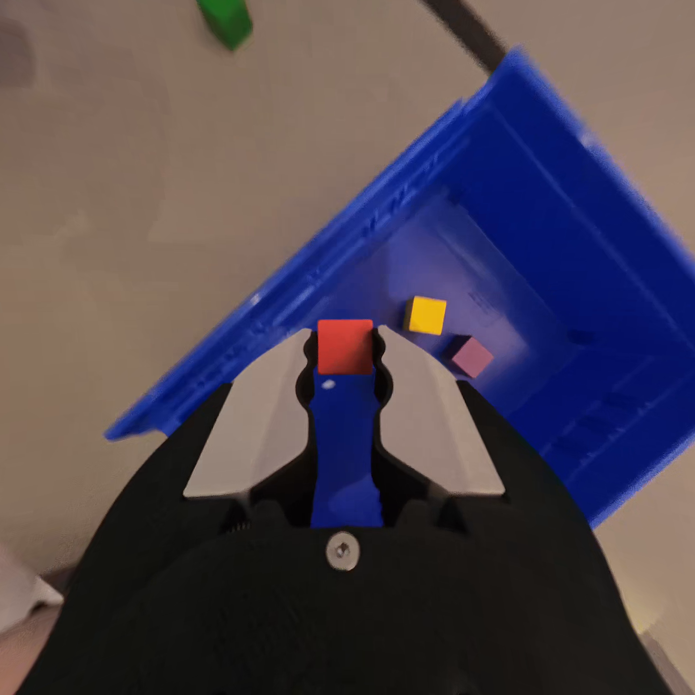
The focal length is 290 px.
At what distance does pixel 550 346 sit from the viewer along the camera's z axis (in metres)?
0.250

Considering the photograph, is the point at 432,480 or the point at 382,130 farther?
the point at 382,130

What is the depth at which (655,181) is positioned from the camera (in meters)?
0.245

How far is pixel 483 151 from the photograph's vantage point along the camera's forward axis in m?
0.186

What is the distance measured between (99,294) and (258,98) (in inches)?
8.09

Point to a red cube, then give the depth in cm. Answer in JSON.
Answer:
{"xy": [345, 346], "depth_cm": 13.2}

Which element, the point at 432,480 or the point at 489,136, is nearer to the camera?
the point at 432,480

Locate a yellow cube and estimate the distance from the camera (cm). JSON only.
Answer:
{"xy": [425, 315], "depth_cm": 22.0}

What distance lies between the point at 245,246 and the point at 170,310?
82 mm

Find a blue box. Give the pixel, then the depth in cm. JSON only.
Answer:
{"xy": [564, 210], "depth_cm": 17.6}

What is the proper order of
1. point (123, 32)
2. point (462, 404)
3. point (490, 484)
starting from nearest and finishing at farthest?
1. point (490, 484)
2. point (462, 404)
3. point (123, 32)

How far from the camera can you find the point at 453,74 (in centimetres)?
23.5

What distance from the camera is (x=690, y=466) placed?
26.4 centimetres

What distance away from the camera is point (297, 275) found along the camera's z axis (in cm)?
15.5

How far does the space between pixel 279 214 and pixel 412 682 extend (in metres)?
0.261

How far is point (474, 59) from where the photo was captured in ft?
0.771

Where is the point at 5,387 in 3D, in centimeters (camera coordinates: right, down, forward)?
(-28.6, 3.4, 24.4)

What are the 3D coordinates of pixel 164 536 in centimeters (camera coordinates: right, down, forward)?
(-3.5, 3.6, 5.6)

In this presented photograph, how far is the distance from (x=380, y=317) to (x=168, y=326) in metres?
0.178

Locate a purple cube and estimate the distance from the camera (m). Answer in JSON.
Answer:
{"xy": [472, 356], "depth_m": 0.223}

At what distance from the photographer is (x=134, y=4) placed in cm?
22.6

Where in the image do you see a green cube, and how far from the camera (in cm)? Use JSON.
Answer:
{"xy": [225, 20], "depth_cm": 20.7}

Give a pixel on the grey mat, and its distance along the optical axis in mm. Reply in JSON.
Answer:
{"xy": [131, 188], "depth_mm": 235}
